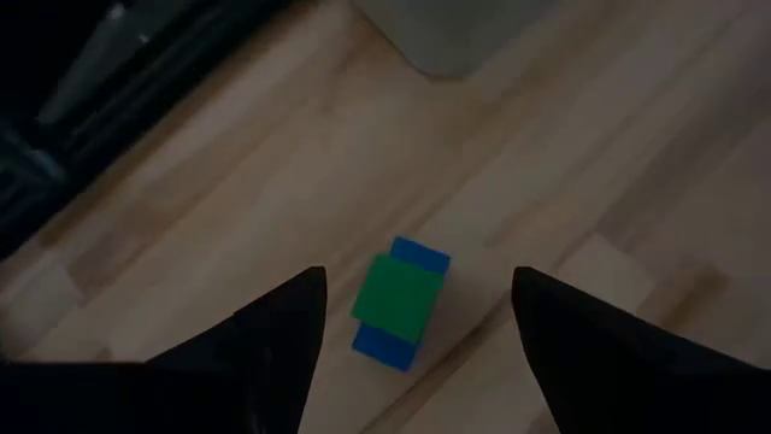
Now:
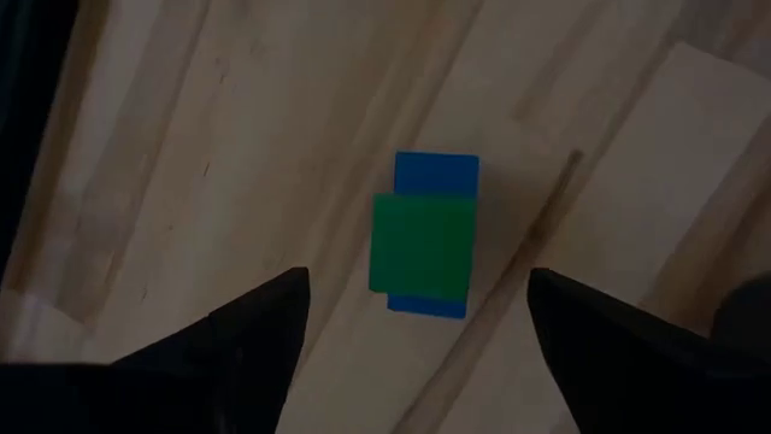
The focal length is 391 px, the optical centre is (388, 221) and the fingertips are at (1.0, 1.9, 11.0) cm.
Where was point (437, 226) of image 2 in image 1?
[413, 284]
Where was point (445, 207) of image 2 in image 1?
[421, 274]
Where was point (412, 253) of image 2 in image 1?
[393, 296]
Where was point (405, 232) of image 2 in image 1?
[391, 281]
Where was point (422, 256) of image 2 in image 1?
[399, 300]
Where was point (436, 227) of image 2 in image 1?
[412, 284]
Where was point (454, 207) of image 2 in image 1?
[427, 276]
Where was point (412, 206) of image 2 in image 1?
[401, 266]
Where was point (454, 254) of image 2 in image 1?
[420, 307]
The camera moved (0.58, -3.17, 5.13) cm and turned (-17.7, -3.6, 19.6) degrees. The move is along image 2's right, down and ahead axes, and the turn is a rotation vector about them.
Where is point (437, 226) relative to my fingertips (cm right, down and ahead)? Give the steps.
Match in image 1: (413, 284)
Lens distortion: small
Corrected for the turn = (413, 284) rotated by (17.7, 3.6, -19.6) degrees = (437, 148)
Shift in y = 148 − 226 = -78 px
Pixels from centre = 148 − 221 = -73 px
Depth = (focal length × move down − pixels from centre × move ahead) / shift = (391 × (-3.17) − (-73) × 5.13) / (-78) = (-1239.47 − (-374.49)) / (-78) = -864.98 / (-78) = 11.1 cm
Right of the camera = (x − centre x) × depth / focal length = (437 − 388) × 11.1 / 391 = 1.4 cm
Down from the camera = (y − centre y) × depth / focal length = (226 − 221) × 11.1 / 391 = 0.1 cm
Offset = (right, down, depth) − fingertips = (1.4, 0.1, 11.1) − (1.0, 1.9, 11.0) = (0.4, -1.8, 0.1) cm
If I closed now, would that point be between the fingertips? maybe
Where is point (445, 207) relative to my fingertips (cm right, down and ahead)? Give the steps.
Match in image 1: (421, 274)
Lens distortion: small
Corrected for the turn = (421, 274) rotated by (17.7, 3.6, -19.6) degrees = (441, 136)
Shift in y = 136 − 207 = -71 px
Pixels from centre = 136 − 221 = -85 px
Depth = (focal length × move down − pixels from centre × move ahead) / shift = (391 × (-3.17) − (-85) × 5.13) / (-71) = (-1239.47 − (-436.05)) / (-71) = -803.42 / (-71) = 11.3 cm
Right of the camera = (x − centre x) × depth / focal length = (445 − 388) × 11.3 / 391 = 1.6 cm
Down from the camera = (y − centre y) × depth / focal length = (207 − 221) × 11.3 / 391 = -0.4 cm
Offset = (right, down, depth) − fingertips = (1.6, -0.4, 11.3) − (1.0, 1.9, 11.0) = (0.6, -2.3, 0.3) cm
If I closed now, would that point be between the fingertips? no
